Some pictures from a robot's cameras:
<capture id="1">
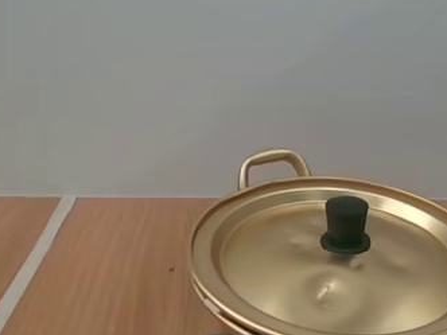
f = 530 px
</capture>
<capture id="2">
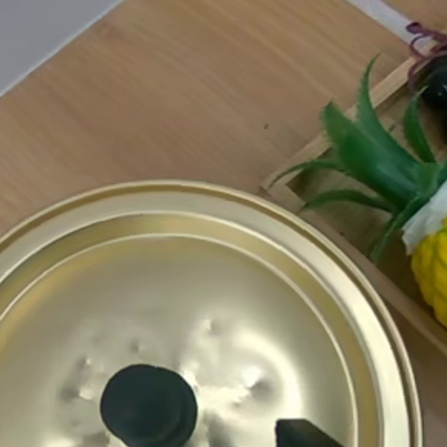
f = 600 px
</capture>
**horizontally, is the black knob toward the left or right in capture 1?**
right

